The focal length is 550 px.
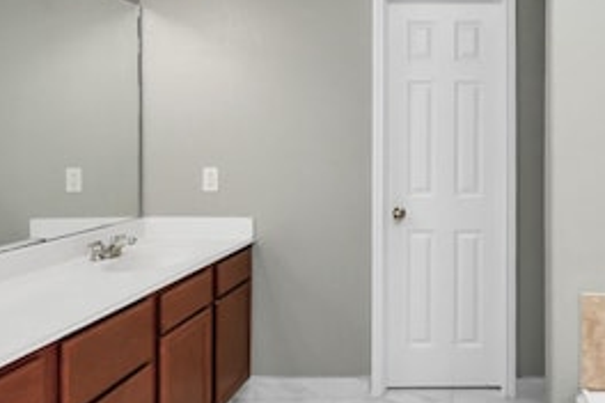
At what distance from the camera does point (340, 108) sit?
278cm

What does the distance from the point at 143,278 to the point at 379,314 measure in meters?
1.13

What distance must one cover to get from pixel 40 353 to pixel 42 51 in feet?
4.12

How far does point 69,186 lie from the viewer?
2616mm

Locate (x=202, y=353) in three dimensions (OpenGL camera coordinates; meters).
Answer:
(-0.34, -0.60, -2.58)

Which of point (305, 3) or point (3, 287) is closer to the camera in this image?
point (3, 287)

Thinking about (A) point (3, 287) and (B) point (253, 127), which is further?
(B) point (253, 127)

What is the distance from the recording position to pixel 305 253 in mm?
2911

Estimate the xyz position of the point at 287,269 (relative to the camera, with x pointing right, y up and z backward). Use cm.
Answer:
(-2, -32, -294)

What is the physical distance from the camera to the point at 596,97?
5.10ft

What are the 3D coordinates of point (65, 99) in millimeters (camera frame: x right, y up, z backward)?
(-881, 438, -2573)

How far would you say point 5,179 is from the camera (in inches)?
90.6

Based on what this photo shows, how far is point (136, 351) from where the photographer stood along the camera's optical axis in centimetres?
213

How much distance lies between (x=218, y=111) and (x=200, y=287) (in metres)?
0.89

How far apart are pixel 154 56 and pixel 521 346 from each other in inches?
91.1

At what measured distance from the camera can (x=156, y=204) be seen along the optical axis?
3061 millimetres

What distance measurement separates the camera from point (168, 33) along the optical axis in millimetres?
2949

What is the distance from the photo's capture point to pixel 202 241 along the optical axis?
118 inches

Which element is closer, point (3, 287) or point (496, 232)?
point (3, 287)

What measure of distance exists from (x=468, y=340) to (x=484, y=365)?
0.15m

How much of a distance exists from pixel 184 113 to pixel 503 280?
1785 mm
